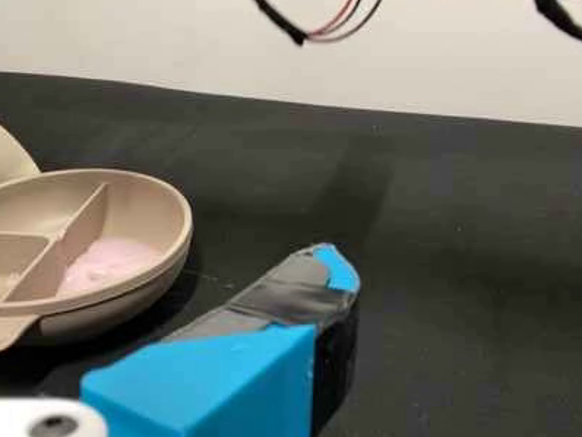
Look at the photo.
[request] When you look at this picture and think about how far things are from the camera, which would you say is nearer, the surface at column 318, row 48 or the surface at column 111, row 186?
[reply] The surface at column 111, row 186
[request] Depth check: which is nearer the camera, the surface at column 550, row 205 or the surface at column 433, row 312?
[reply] The surface at column 433, row 312
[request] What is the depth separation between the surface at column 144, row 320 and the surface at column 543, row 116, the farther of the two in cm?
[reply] 24.2 centimeters
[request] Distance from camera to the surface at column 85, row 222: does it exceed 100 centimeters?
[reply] No
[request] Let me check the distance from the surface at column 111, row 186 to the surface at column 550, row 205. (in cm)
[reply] 32.0 centimeters
